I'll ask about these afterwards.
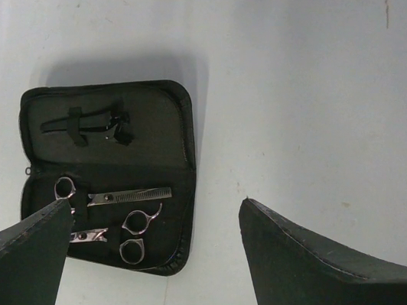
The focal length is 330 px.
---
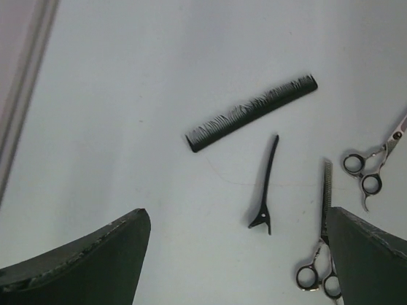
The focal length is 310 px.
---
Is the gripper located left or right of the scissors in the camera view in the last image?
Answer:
Left
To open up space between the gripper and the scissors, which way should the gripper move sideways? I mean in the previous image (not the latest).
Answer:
Right
